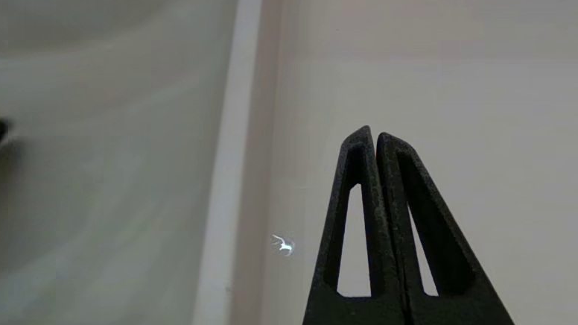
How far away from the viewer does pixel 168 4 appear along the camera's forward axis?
40.2cm

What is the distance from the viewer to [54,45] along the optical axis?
0.434 metres

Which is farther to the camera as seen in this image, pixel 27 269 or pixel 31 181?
pixel 31 181

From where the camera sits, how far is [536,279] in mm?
252

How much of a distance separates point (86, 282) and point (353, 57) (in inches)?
9.21

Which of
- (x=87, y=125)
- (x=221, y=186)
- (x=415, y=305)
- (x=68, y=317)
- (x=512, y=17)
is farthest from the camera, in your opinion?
(x=87, y=125)

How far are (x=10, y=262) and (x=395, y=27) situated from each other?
0.317 metres

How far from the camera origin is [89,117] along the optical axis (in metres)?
0.394

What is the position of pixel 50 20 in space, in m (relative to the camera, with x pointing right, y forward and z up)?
(-0.197, 0.423, 0.118)

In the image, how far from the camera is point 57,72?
0.427 m

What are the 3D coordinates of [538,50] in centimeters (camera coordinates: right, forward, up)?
(18.3, 33.4, 8.3)

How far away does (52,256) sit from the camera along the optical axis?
0.335m

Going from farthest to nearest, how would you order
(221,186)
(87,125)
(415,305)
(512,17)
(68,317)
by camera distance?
(87,125), (512,17), (68,317), (221,186), (415,305)

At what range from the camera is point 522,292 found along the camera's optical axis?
0.816 feet

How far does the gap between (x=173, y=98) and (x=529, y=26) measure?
10.82 inches

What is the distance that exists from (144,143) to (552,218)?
0.280 metres

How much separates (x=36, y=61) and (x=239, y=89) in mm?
252

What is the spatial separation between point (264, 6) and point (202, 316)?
8.01 inches

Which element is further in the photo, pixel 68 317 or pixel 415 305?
pixel 68 317

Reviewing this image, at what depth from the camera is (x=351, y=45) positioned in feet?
1.158

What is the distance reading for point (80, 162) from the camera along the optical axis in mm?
372

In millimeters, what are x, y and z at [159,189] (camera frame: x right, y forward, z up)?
(-86, 333, -18)

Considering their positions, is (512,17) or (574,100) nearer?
(574,100)
